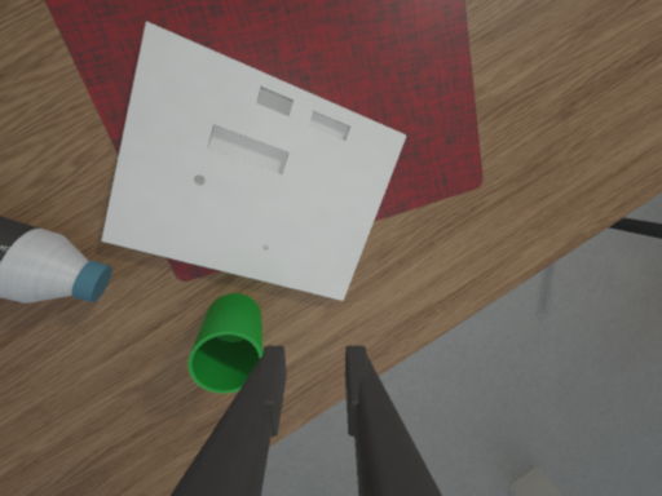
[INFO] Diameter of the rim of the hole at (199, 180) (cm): 0.9
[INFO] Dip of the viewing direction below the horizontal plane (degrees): 70
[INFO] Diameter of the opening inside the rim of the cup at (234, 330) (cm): 4.9
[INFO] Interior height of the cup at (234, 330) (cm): 6.6
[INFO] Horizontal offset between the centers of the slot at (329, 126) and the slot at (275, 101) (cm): 4.7
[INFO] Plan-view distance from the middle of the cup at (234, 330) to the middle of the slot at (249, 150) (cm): 15.7
